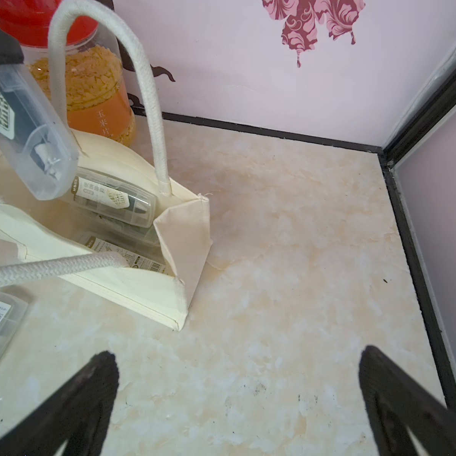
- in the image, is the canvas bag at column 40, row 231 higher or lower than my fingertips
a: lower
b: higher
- b
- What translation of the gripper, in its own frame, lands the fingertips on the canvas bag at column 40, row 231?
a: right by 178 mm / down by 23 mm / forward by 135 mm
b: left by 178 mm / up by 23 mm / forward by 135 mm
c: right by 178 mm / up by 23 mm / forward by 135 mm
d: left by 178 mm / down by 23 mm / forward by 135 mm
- d
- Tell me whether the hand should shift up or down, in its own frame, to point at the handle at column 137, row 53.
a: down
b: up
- b
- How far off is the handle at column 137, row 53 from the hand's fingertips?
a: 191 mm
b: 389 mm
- a
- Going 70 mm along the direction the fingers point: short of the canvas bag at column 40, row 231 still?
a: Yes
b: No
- a
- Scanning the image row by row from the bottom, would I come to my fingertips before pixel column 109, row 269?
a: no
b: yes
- b
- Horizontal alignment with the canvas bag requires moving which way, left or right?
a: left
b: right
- a
